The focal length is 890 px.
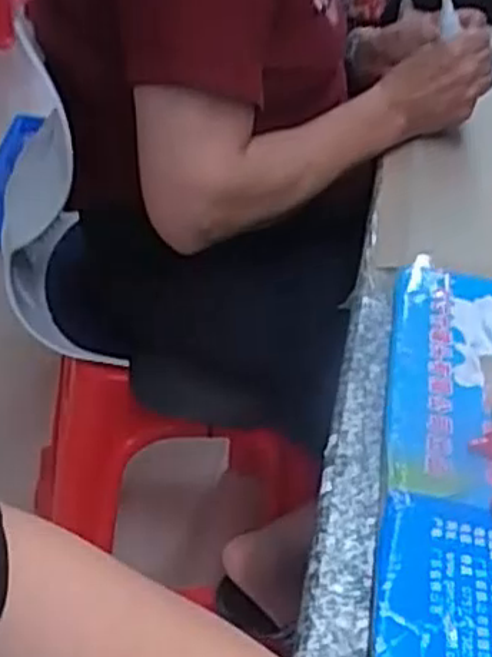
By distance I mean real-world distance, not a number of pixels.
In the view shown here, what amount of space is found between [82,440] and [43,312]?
157 mm

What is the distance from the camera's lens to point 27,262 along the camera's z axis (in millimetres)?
1124

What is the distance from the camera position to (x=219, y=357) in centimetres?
95.4

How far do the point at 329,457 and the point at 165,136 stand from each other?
367 mm

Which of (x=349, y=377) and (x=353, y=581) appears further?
(x=349, y=377)

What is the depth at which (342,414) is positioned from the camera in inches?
21.34

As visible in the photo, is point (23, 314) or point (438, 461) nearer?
point (438, 461)

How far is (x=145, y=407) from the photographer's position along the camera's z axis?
1009 millimetres

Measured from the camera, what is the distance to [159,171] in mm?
782

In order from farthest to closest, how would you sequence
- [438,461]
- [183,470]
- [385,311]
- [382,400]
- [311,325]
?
[183,470] → [311,325] → [385,311] → [382,400] → [438,461]

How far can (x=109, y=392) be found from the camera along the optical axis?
100.9 centimetres

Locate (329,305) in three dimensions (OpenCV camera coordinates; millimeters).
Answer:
(85, -23, 898)

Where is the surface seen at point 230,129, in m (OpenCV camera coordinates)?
(-0.012, -0.165, 0.758)

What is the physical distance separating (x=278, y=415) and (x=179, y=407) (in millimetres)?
112

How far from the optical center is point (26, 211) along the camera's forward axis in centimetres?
93.4

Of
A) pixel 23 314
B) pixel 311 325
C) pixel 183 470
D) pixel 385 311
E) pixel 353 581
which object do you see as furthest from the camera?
pixel 183 470

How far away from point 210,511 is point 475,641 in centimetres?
109.9

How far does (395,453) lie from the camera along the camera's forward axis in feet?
1.667

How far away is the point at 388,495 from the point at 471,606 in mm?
80

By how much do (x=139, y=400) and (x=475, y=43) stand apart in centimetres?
50.7

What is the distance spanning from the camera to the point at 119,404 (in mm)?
1015

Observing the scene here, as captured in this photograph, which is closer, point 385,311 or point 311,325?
point 385,311

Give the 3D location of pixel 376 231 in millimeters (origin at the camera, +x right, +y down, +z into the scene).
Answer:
(108, -80, 733)
